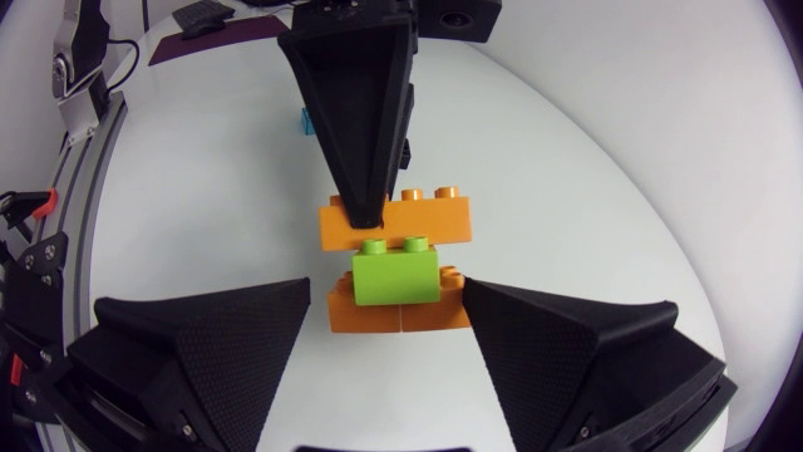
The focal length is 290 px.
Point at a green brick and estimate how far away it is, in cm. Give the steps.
Pixel: (395, 276)
Endpoints: (351, 274), (439, 268)
Size in pixels = √((439 - 351)² + (274 - 268)²) = 88 px
True size ≈ 3.3 cm
Distance from the camera = focal length × true size / size in pixels = 290 × 3.3 / 88 = 10.9 cm
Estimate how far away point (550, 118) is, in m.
0.522
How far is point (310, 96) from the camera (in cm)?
9.9
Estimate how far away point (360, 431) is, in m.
0.141
